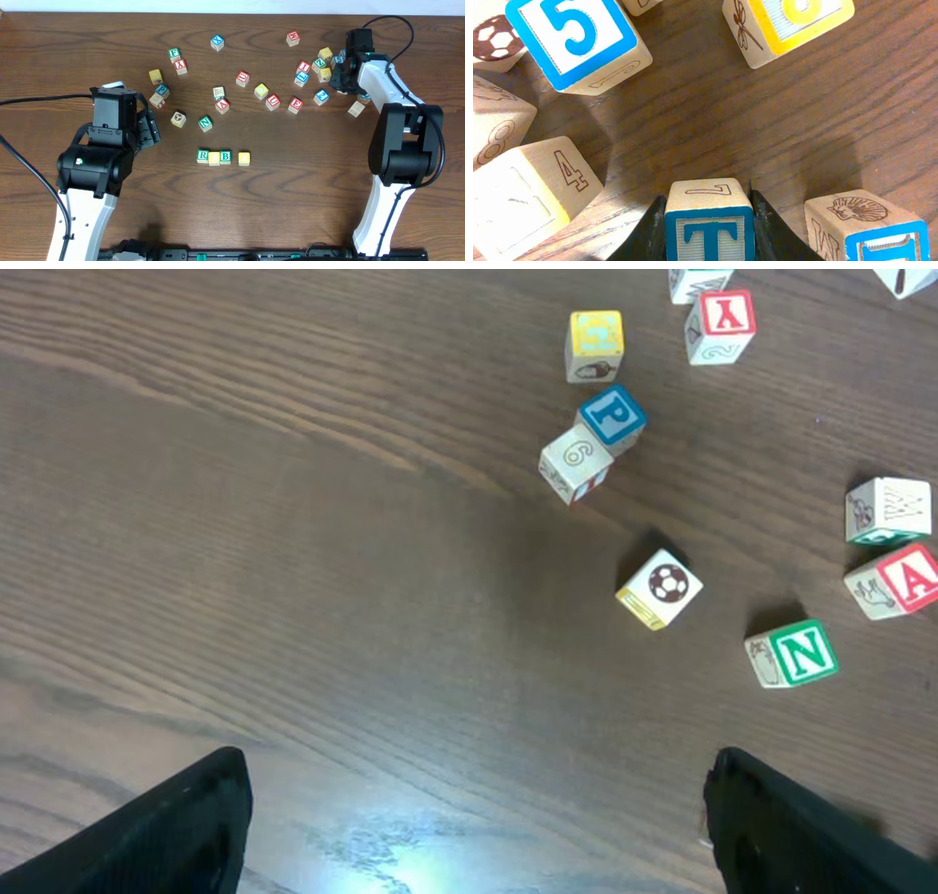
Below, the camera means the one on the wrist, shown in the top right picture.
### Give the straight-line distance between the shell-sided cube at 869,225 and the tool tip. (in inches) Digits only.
2.4

